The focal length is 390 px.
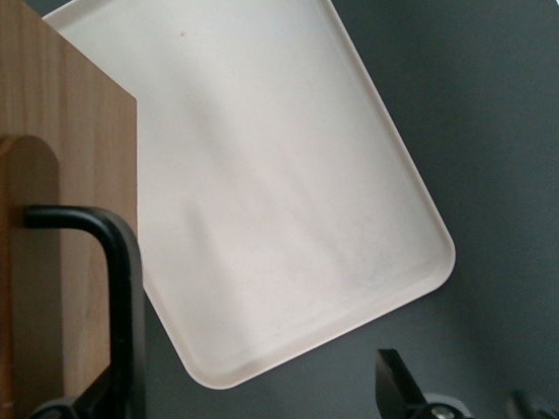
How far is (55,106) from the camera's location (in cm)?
15.5

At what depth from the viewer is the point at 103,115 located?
198mm

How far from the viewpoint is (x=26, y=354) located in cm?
12.3

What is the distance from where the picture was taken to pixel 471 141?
35.0 centimetres

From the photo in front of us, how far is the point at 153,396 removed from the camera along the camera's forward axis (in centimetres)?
37.1

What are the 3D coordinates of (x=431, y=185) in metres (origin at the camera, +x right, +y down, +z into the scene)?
(0.138, -0.021, 0.353)

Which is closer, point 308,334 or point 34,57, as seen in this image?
point 34,57

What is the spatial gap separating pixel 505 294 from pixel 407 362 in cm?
11.0

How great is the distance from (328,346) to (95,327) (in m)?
0.24

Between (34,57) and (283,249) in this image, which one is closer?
(34,57)

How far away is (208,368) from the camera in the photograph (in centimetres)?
36.5

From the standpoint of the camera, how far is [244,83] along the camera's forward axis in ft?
1.19

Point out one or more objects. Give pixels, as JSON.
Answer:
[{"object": "black wire handle", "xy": [115, 282]}]

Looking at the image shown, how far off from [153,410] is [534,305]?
37.2 centimetres

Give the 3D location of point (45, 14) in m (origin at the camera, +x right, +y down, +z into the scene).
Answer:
(-0.221, -0.184, 0.372)

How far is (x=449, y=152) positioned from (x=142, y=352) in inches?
12.33

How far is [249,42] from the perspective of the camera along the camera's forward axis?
0.36m

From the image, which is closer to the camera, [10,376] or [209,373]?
[10,376]
